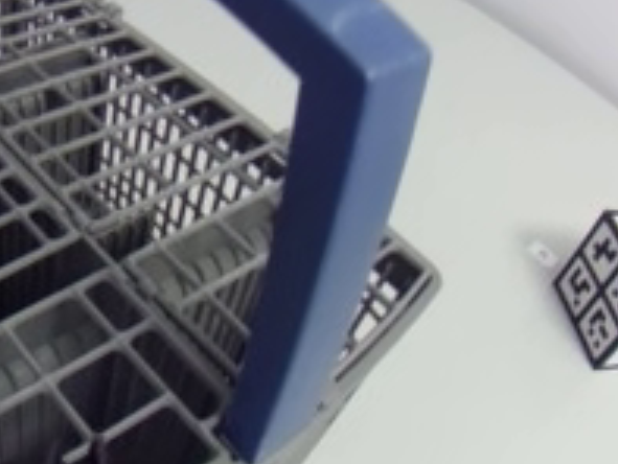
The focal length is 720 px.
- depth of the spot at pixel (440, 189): 0.431 m
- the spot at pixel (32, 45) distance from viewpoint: 0.224 m
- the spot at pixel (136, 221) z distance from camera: 0.179 m
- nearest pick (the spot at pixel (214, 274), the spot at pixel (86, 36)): The spot at pixel (214, 274)
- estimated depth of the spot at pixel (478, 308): 0.370 m
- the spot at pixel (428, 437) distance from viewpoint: 0.304 m
